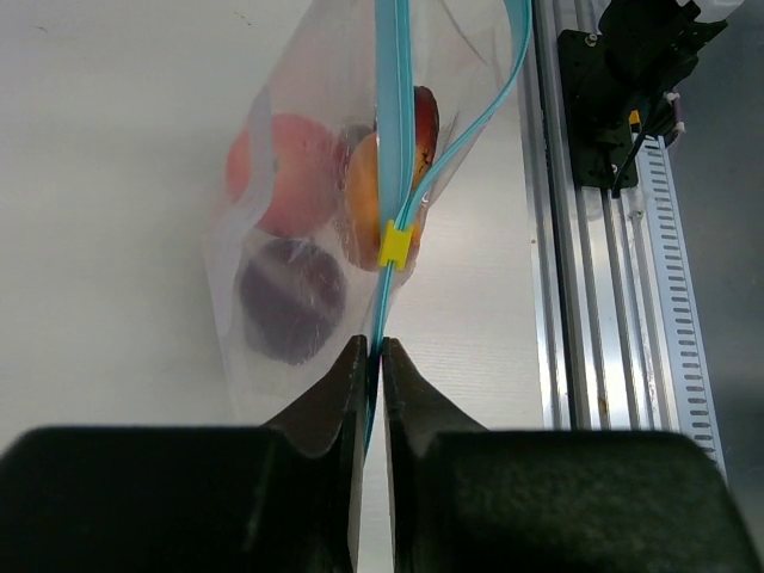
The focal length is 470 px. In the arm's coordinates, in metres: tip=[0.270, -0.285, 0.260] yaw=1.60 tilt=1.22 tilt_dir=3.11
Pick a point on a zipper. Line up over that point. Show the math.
Zipper: pixel (389, 143)
Going straight down, the gripper lands at: (336, 415)
Error right in the image: about -0.001 m
Error up in the image: about 0.054 m
Image right, in the arm's axes = (cos(yaw), sin(yaw)) = (cos(1.60), sin(1.60)) = (-0.029, 1.000)
Image up, in the arm's axes = (-sin(yaw), cos(yaw)) = (-1.000, -0.029)
Move = error right * image right + error up * image up = -0.001 * (-0.029, 1.000) + 0.054 * (-1.000, -0.029) = (-0.054, -0.003) m
New position = tip + move = (0.270, -0.285) + (-0.054, -0.003) = (0.216, -0.288) m
Distance to move = sqrt((-0.054)^2 + (-0.003)^2) = 0.054 m
Lined up to begin with (within 0.02 m)? 0.054 >= 0.02, so no
